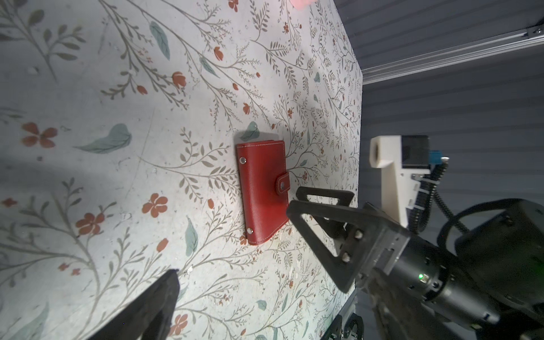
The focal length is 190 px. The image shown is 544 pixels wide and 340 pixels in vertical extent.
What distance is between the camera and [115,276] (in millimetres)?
122

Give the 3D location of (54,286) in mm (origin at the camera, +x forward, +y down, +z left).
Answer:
(101, 58, 116)

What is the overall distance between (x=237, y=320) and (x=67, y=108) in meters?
0.23

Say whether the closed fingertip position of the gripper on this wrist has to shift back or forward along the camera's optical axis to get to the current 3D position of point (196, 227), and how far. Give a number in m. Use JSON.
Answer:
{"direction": "forward", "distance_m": 0.074}

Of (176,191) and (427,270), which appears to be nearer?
(176,191)

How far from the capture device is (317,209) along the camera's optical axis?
0.558 ft

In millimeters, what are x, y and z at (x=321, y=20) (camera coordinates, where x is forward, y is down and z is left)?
(385, -283, -100)

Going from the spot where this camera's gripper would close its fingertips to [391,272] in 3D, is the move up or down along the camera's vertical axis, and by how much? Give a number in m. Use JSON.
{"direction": "down", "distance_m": 0.043}

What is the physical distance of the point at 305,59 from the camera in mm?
329

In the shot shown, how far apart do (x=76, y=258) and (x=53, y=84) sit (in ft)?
0.29

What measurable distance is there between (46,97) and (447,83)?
2.848 feet

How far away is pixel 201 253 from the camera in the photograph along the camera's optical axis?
17.2 centimetres

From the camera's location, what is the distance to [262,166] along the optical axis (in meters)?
0.21

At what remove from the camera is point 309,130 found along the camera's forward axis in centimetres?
35.0

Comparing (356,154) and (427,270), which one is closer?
(427,270)

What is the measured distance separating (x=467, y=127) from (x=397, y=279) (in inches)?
24.76

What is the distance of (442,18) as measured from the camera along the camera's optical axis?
0.50 metres

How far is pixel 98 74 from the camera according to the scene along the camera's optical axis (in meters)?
0.11

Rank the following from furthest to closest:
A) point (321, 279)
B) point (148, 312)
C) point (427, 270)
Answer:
point (321, 279)
point (427, 270)
point (148, 312)

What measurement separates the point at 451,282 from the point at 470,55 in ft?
2.35

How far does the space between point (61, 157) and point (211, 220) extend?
0.11 m

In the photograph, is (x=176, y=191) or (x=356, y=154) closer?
(x=176, y=191)

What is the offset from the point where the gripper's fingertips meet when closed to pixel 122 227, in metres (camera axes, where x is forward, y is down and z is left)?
(0.031, -0.016, 0.097)

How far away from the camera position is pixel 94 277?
4.50 inches

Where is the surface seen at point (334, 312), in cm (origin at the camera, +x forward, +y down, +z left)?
(47.6, 33.1, -15.5)

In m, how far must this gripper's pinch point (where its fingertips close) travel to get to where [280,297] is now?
0.22

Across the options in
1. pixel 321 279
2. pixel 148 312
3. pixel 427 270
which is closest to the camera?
pixel 148 312
